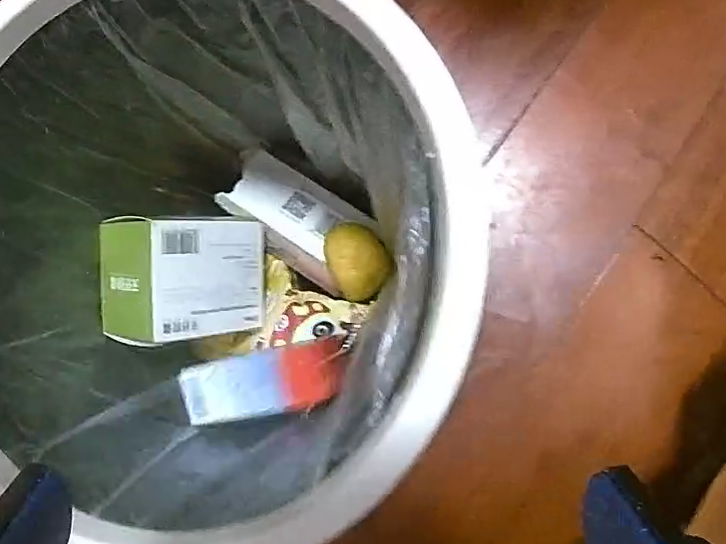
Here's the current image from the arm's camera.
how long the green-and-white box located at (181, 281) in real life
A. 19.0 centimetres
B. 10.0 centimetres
B
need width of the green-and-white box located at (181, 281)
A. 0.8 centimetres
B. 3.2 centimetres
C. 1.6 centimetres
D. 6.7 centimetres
D
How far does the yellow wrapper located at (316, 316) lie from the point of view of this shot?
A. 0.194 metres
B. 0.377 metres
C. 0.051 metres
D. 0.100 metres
B
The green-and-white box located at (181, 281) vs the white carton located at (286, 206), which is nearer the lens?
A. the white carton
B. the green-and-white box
B
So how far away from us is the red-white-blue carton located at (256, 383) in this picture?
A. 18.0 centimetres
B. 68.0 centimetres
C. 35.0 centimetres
C
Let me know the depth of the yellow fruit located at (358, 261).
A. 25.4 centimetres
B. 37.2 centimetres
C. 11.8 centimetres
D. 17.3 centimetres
B
